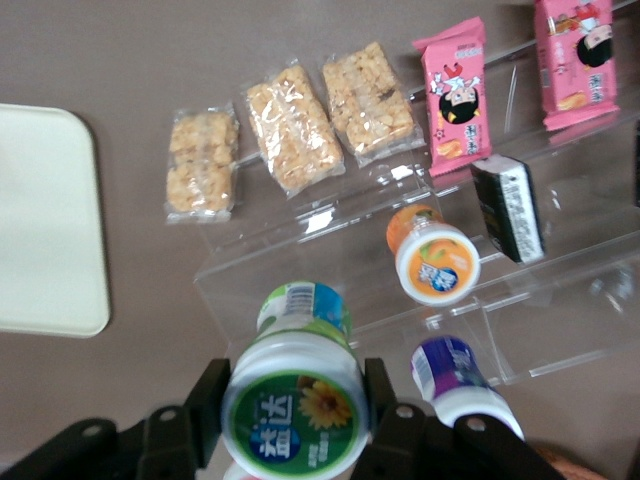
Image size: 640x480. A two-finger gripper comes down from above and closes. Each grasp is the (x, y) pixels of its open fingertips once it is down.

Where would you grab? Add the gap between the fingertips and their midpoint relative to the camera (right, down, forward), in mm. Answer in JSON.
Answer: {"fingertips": [[164, 151], [248, 186]], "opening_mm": 90, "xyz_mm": [-119, -73, 390]}

